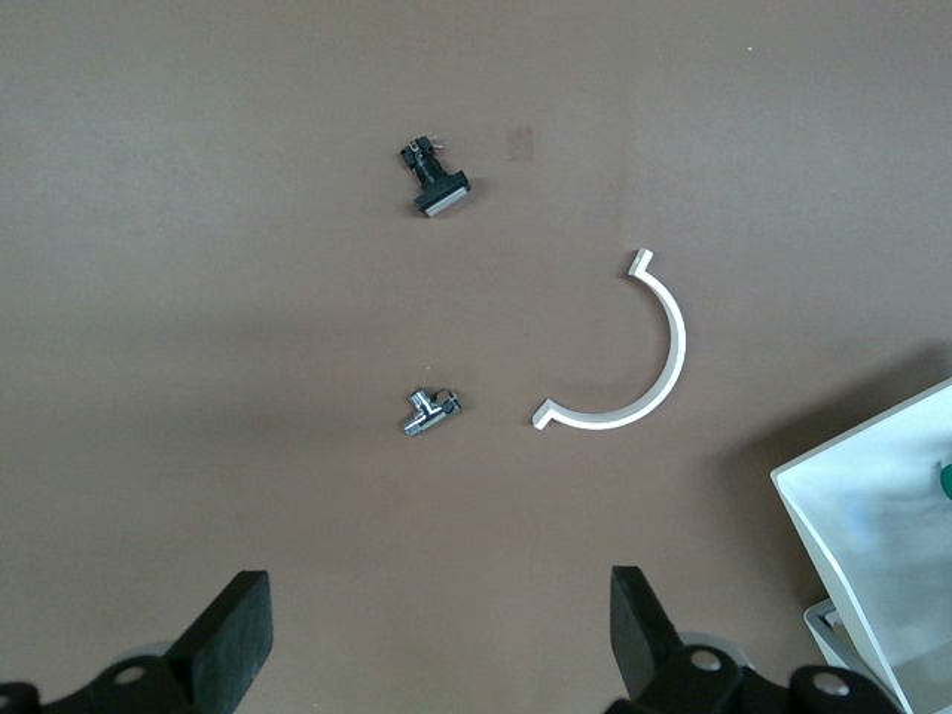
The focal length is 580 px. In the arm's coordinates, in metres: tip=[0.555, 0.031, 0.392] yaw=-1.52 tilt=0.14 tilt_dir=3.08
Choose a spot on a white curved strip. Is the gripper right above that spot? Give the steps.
White curved strip: at (646, 405)
Spot straight below the gripper: (476, 336)
Error right in the picture ≈ 0.161 m
Error up in the picture ≈ -0.066 m
Picture right, in the arm's axes = (cos(yaw), sin(yaw)) = (cos(-1.52), sin(-1.52)) = (0.051, -0.999)
Picture up, in the arm's axes = (-sin(yaw), cos(yaw)) = (0.999, 0.051)
Move = error right × picture right + error up × picture up = 0.161 × (0.051, -0.999) + (-0.066) × (0.999, 0.051) = (-0.058, -0.164) m
New position = tip + move = (0.555, 0.031) + (-0.058, -0.164) = (0.497, -0.133) m
Length of the move = √((-0.058)² + (-0.164)²) = 0.174 m
Lined up (within 0.02 m)? 0.174 ≥ 0.02, so no
